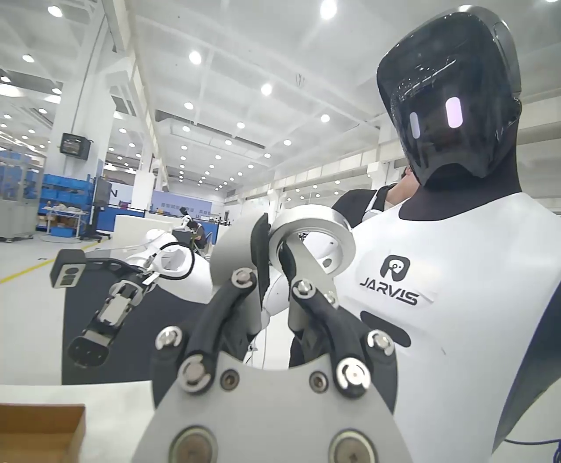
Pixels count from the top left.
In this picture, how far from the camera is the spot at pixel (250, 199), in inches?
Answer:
It's 309.2 in away.
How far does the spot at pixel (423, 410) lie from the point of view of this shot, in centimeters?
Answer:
Around 20.4 cm.
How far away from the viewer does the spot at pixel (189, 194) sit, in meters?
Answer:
About 7.508 m.
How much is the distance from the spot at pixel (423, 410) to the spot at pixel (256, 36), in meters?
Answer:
5.333 m or so.
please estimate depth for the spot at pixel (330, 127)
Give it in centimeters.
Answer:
That's 593.9 cm.
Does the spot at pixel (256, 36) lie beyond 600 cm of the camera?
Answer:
No
